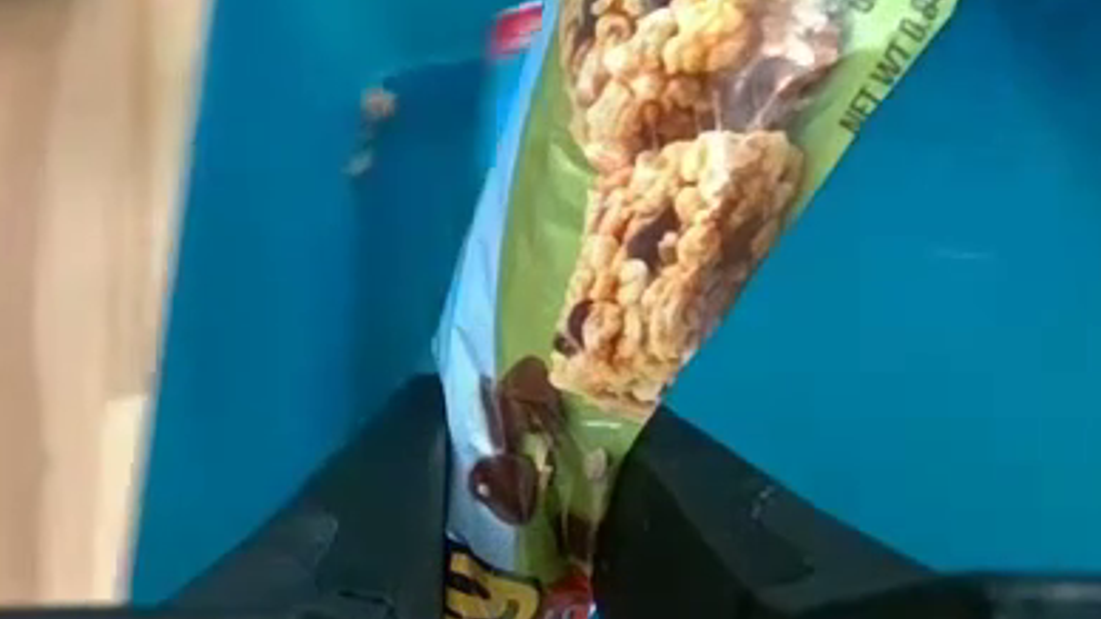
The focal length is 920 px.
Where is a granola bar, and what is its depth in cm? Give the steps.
Position in the image: (685, 214)
Edge pixels: (560, 388), (741, 134)
Apparent size = √((741 - 560)² + (388 - 134)²) = 312 px
Actual size ≈ 2.7 cm
Distance = focal length × actual size / apparent size = 920 × 2.7 / 312 = 8.0 cm
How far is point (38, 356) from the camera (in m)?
0.226
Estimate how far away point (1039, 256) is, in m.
0.183
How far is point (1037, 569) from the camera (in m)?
0.162
